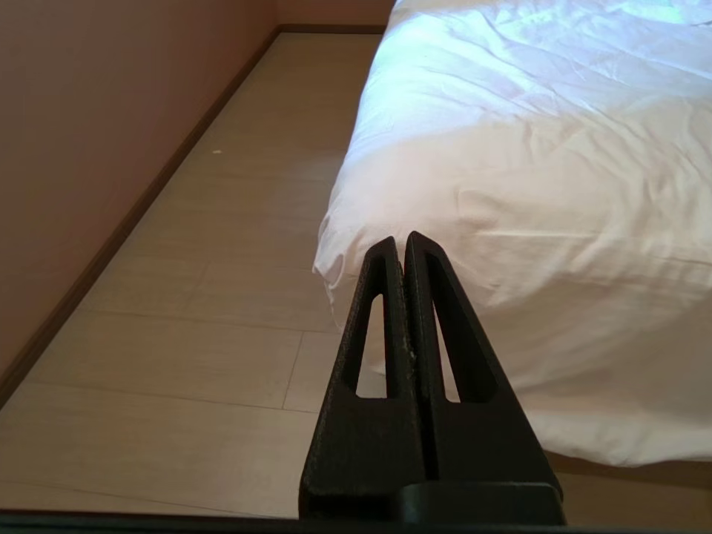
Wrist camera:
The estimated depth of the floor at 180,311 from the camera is 44 in.
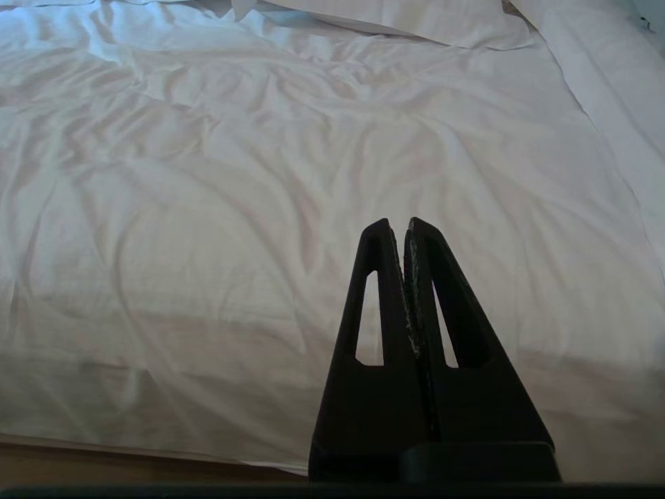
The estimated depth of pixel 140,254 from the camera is 15 in.
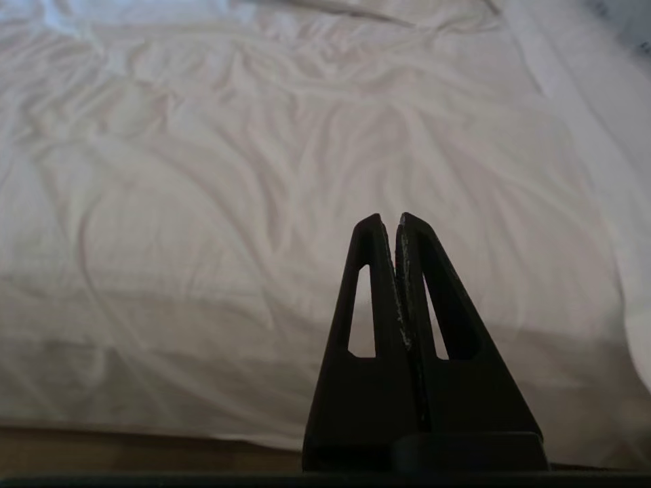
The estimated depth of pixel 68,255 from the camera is 15 in.
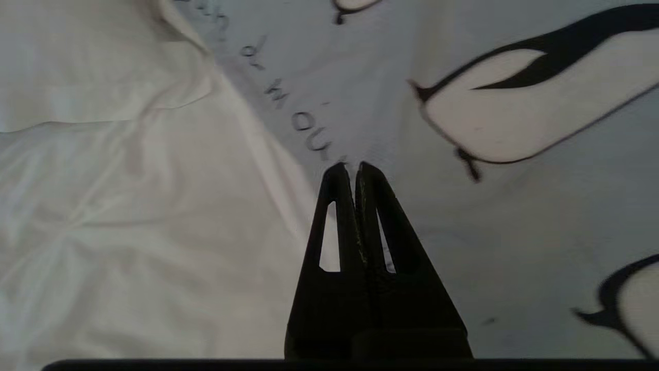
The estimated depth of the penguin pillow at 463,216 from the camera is 6 in.
